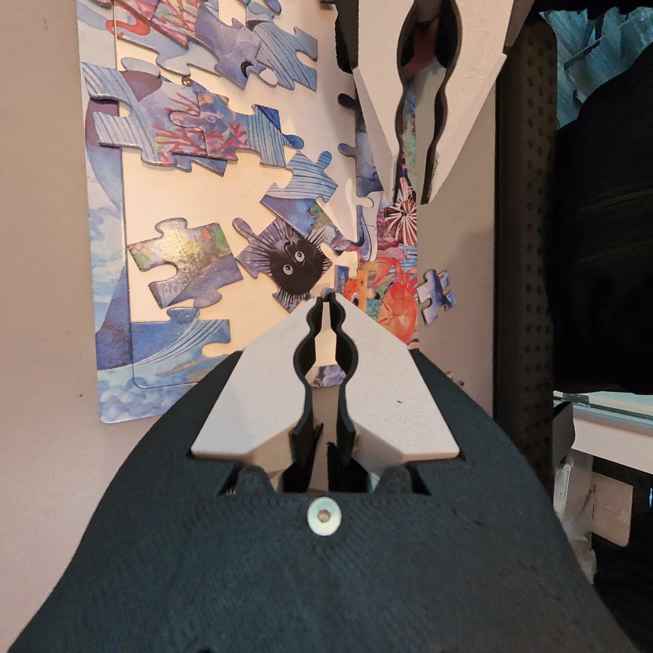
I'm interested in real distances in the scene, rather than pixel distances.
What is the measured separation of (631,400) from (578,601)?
2261 millimetres

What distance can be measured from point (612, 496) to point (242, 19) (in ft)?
8.927

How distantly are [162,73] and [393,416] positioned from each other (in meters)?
0.198

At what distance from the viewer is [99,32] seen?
0.128 metres

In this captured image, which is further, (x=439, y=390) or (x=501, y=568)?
(x=439, y=390)

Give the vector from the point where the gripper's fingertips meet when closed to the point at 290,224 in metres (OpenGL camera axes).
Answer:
(-0.023, 0.050, -0.025)

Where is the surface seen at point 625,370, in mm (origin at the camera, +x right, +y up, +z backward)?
(323, -48, -295)

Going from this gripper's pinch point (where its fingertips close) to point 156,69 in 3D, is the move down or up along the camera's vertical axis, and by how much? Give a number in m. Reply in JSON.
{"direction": "up", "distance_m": 0.116}

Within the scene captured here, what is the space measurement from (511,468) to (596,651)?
0.027 meters

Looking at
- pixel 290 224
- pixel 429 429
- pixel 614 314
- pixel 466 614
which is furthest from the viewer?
pixel 614 314

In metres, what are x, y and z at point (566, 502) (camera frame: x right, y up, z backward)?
(1.387, -1.017, -1.583)

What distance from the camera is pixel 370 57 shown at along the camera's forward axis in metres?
0.127

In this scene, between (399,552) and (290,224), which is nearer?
(399,552)

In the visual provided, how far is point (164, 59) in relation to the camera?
142 mm

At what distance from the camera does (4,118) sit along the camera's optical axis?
0.114 m

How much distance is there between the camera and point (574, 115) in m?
2.033

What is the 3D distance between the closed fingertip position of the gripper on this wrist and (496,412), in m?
0.251

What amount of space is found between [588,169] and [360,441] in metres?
0.372

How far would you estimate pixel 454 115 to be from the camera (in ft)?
0.427

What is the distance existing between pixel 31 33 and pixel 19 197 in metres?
0.071

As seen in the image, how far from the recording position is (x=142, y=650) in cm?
3.6

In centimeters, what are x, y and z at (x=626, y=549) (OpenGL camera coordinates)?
(184.6, -137.1, -168.5)

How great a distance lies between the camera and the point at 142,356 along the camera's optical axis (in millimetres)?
138

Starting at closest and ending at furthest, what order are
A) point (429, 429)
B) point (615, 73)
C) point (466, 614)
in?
point (466, 614)
point (429, 429)
point (615, 73)

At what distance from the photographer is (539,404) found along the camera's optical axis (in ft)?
0.987

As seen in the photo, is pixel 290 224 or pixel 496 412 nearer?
pixel 290 224

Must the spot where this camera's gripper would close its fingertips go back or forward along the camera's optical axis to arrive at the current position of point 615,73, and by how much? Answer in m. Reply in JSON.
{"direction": "forward", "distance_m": 2.249}
